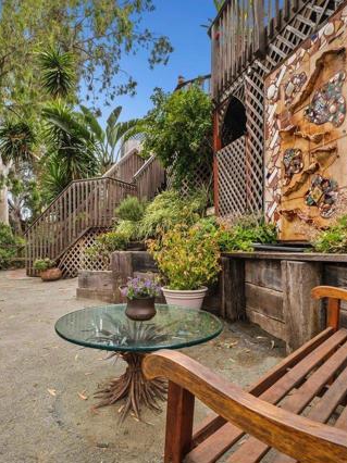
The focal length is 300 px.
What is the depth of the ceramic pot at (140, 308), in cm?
220.5
